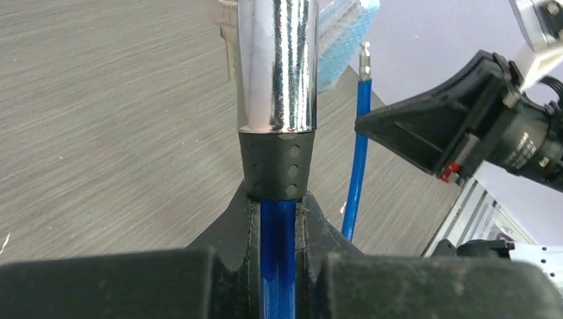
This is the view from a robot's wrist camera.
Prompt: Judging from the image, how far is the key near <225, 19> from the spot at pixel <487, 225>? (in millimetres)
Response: My estimate is 793 mm.

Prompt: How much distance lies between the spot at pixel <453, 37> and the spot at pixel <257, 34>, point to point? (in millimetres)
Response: 693 mm

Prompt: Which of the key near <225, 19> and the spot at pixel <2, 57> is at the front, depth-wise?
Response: The key near <225, 19> is nearer the lens.

